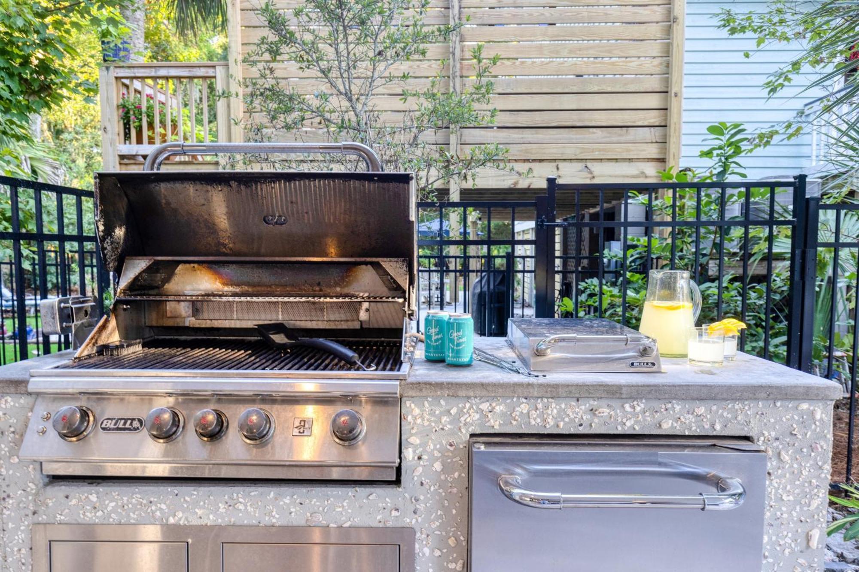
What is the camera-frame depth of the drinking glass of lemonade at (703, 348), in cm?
167.9
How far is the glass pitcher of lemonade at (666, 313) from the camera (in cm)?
185.8
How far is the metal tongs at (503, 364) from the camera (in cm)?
168.2
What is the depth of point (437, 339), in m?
1.72
